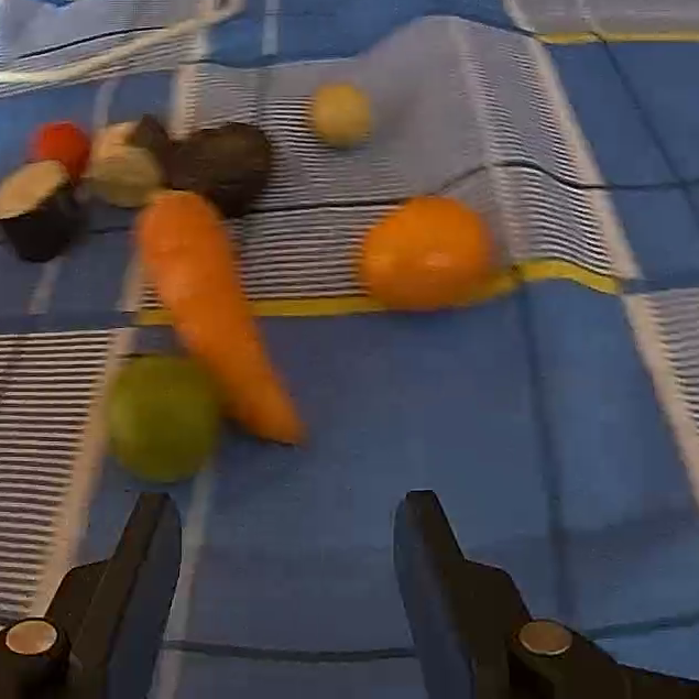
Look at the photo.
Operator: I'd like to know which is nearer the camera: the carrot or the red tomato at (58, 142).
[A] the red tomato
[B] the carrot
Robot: B
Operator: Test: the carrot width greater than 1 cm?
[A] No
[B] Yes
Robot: B
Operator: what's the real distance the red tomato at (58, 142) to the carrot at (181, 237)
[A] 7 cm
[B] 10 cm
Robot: B
